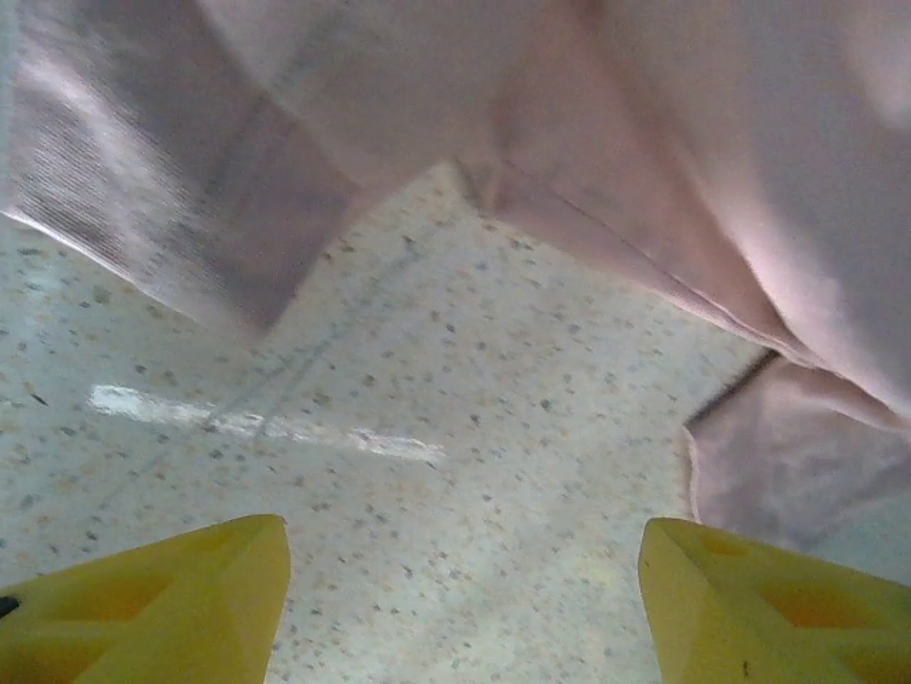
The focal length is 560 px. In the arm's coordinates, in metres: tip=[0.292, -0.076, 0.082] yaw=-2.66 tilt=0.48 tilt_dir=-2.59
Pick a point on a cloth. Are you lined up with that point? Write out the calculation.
Cloth: pixel (709, 148)
Spot straight below the gripper: (342, 366)
Gap right in the image ≈ 0.124 m
Gap up in the image ≈ 0.050 m
Image right, in the arm's axes = (cos(yaw), sin(yaw)) = (cos(-2.66), sin(-2.66)) = (-0.886, -0.463)
Image up, in the arm's axes = (-sin(yaw), cos(yaw)) = (0.463, -0.886)
Move = gap right × image right + gap up × image up = 0.124 × (-0.886, -0.463) + 0.050 × (0.463, -0.886) = (-0.087, -0.102) m
New position = tip + move = (0.292, -0.076) + (-0.087, -0.102) = (0.205, -0.178) m
Length of the move = √((-0.087)² + (-0.102)²) = 0.134 m
Lined up (within 0.02 m)? 0.134 ≥ 0.02, so no
